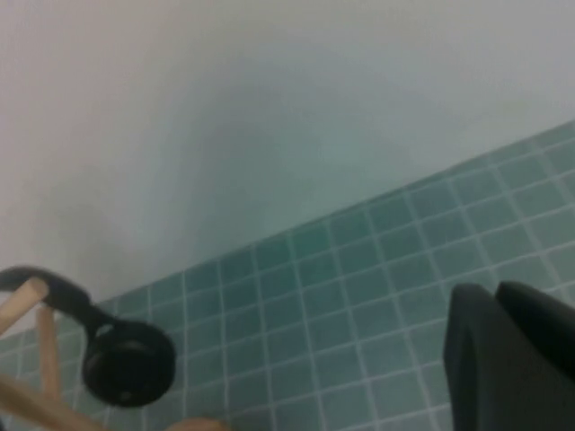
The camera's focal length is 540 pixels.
Say whether the surface at x=299, y=96 is located less than 16 in from the camera that shot this.
1. Yes
2. No
2. No
I want to know how far the surface at x=334, y=187 is from the camera.
1. 10.7 in
2. 7.1 in
3. 16.2 in
4. 24.4 in
4. 24.4 in
Please report the distance between the lens and the surface at x=368, y=349.
1. 32.0 in
2. 20.7 in
2. 20.7 in
What depth does the camera see the surface at x=22, y=108 at?
1. 19.4 in
2. 2.2 in
3. 9.4 in
4. 4.6 in
1. 19.4 in
Guess how far the surface at x=451, y=118 is from the lens.
1. 22.2 in
2. 46.1 in
1. 22.2 in
I want to know how far the surface at x=532, y=282 is from the camera.
1. 37.9 in
2. 19.8 in
2. 19.8 in
What's the camera depth reading for the surface at x=552, y=61?
1. 6.4 in
2. 20.8 in
3. 37.5 in
4. 11.5 in
2. 20.8 in
Estimate the true distance between the surface at x=451, y=118 and the surface at x=532, y=282.
1. 7.2 in
2. 10.7 in
3. 4.8 in
1. 7.2 in
